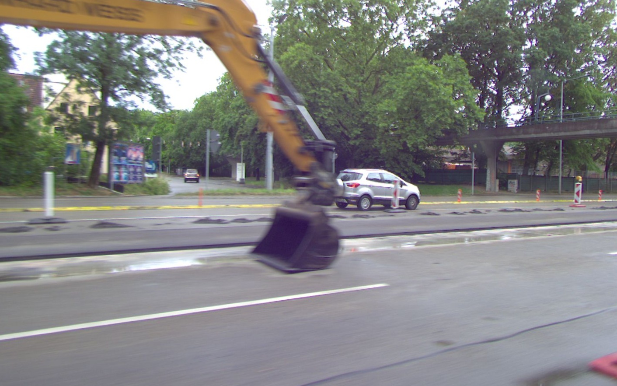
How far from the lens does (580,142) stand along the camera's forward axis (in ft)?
147

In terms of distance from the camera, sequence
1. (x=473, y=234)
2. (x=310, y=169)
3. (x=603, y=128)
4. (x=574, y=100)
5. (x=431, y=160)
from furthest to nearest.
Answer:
(x=431, y=160), (x=574, y=100), (x=603, y=128), (x=473, y=234), (x=310, y=169)

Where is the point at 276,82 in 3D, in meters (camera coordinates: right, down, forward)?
(-0.51, -1.66, 6.73)

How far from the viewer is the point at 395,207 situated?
16925mm

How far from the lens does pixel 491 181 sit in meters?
41.8

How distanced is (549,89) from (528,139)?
18.5ft

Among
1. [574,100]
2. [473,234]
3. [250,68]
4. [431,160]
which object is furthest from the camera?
[431,160]

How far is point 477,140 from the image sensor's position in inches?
1761

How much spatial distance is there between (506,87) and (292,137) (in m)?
42.8

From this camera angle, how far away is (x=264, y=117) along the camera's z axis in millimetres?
6760

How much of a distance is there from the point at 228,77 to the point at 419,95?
31.6 metres

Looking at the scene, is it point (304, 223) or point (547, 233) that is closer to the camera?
point (304, 223)

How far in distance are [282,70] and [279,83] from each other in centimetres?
20

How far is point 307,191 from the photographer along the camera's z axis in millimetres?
7152

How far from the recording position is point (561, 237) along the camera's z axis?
10.6 m

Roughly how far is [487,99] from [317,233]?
5764 centimetres

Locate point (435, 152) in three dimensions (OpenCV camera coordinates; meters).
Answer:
(17.56, -5.46, 59.67)

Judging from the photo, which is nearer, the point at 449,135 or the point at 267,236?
the point at 267,236

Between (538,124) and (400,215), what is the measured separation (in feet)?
90.0

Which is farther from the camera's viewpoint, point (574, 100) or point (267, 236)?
point (574, 100)

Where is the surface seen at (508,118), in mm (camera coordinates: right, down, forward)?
(20409, -7265, 43724)

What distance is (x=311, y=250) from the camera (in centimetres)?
660

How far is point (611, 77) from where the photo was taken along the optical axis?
5021cm
